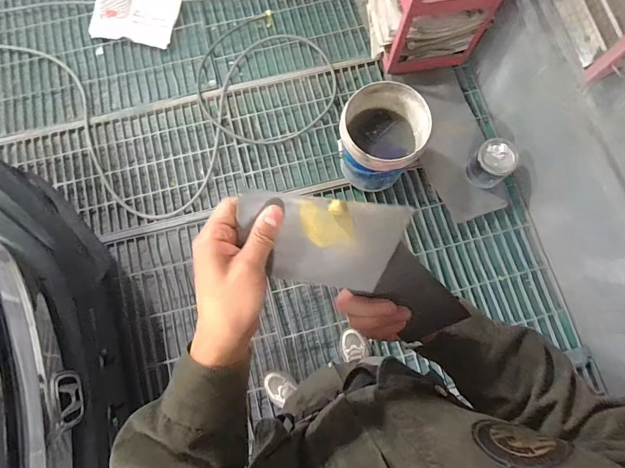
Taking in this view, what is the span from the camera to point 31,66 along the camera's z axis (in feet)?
5.880

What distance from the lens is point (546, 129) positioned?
4.432 feet

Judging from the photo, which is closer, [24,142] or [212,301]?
[212,301]

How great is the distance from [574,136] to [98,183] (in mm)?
1894

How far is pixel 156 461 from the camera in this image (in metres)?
0.294

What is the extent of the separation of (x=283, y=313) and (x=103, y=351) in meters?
0.660

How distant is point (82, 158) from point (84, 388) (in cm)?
113.3

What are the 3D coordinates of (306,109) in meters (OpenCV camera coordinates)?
(-0.026, -0.571, 1.702)

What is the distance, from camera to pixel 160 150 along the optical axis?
5.535 ft

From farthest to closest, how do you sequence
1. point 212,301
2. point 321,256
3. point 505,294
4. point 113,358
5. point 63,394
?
point 505,294 > point 113,358 > point 63,394 > point 321,256 > point 212,301

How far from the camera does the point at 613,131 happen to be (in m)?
1.101

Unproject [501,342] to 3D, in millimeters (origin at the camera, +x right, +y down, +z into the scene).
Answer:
(189, 108, 372)

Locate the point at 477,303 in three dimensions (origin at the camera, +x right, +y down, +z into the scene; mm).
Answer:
(676, 286, 1529)

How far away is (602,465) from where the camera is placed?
0.245 m

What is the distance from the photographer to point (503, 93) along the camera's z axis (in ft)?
4.970

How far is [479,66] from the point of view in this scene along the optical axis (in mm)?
1624

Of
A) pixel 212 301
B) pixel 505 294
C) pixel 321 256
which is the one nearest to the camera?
pixel 212 301

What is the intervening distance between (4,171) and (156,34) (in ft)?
3.417

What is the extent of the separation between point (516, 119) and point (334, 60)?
2.737 feet

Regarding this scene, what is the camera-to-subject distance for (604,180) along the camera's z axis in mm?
1169

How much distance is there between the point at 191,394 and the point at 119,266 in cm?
146.6

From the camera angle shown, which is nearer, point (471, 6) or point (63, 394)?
point (63, 394)
